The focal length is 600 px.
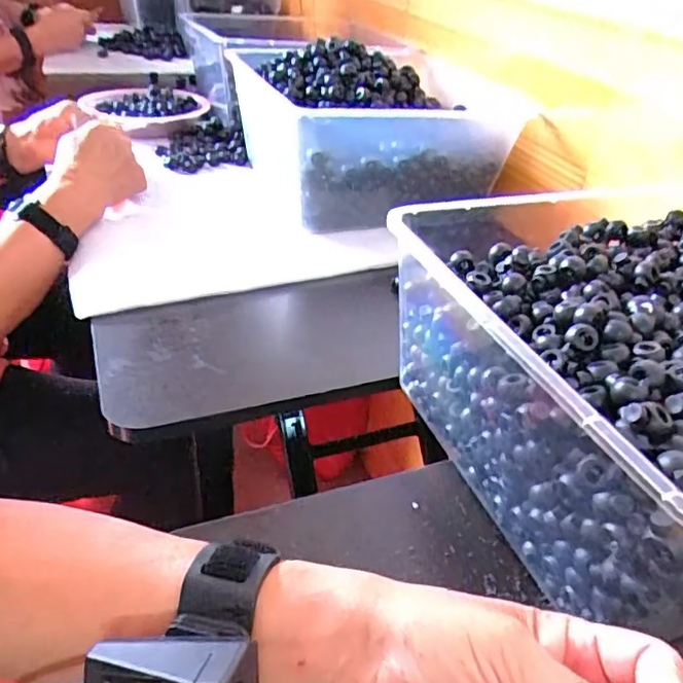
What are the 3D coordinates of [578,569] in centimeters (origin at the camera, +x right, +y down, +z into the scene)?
(12.4, 11.9, 31.5)

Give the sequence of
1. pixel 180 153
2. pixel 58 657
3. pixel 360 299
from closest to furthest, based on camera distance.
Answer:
pixel 58 657
pixel 360 299
pixel 180 153

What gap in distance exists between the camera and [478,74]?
974 millimetres

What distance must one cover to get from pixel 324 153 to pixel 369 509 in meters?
0.396

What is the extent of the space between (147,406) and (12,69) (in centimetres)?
103.3

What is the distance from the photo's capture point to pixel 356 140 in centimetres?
64.9

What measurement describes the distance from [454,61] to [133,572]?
893 mm

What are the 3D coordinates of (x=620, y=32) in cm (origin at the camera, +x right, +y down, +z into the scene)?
(45.7, -50.5, 98.5)

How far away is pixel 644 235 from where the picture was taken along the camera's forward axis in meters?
0.498

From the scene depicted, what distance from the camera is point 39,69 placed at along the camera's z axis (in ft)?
3.861

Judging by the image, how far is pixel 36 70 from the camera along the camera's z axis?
1180 mm

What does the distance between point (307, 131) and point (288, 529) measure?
412 millimetres

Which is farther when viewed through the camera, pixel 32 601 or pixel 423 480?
pixel 423 480

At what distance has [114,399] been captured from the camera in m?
0.462

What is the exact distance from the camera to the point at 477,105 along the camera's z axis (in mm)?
1033

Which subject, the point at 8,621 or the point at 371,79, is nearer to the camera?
the point at 8,621

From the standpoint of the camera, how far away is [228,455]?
1.605ft

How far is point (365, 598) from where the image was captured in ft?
0.847

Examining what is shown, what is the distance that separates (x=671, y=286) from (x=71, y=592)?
0.417m

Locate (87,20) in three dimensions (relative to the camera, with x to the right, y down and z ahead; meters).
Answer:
(-0.537, -0.680, 1.275)

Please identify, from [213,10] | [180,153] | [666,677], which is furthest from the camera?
[213,10]

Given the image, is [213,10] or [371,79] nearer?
[371,79]

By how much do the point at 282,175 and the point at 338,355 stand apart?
34.7cm
